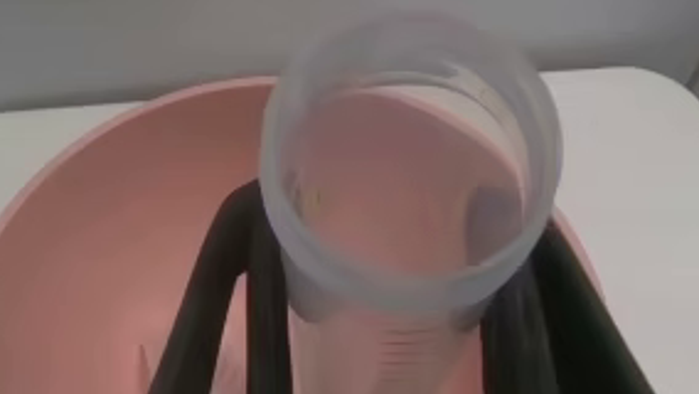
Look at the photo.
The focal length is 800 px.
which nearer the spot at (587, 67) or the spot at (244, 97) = the spot at (244, 97)
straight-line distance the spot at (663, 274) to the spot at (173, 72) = 8 inches
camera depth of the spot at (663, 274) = 11 inches
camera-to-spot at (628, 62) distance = 13 inches
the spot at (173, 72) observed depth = 12 inches
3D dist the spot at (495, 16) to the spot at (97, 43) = 6 inches
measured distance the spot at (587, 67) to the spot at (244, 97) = 7 inches
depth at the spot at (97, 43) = 11 inches
